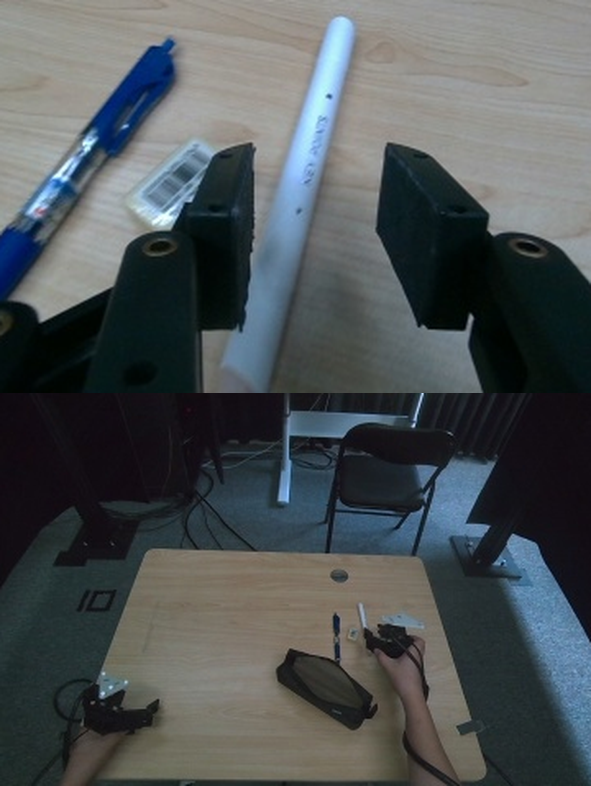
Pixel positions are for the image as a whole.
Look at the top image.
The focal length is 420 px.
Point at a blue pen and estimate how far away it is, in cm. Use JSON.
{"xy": [76, 170], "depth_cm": 13.6}
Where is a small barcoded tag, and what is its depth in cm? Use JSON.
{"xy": [168, 178], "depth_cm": 12.8}
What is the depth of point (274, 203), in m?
0.127
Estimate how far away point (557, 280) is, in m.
0.060
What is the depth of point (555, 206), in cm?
13.5
